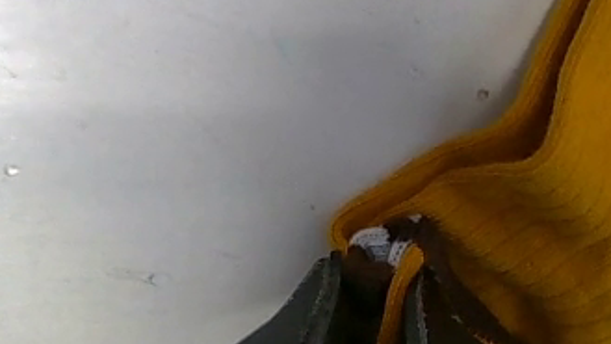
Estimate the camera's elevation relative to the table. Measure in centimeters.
~12.3 centimeters.
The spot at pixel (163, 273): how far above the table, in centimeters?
~0.0 centimeters.
